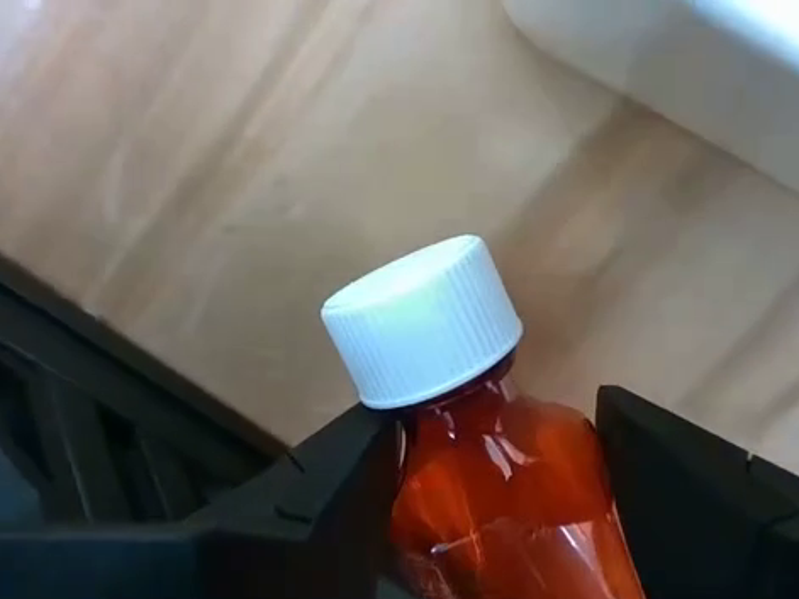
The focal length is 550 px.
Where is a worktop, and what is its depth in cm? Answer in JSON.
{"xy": [211, 202], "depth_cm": 11.3}
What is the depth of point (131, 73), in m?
0.103
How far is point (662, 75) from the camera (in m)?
0.106
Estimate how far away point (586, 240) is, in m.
0.119
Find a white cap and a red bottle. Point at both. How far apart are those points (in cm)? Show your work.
White cap: at (421, 319), depth ≈ 8.5 cm
Red bottle: at (509, 499), depth ≈ 8.9 cm
Offset across the image ≈ 3.2 cm
Depth offset = 8.9 - 8.5 = 0.4 cm
Straight-line distance = √(offset across the image² + depth offset²) = √(3.2² + 0.4²) = 3.2 cm
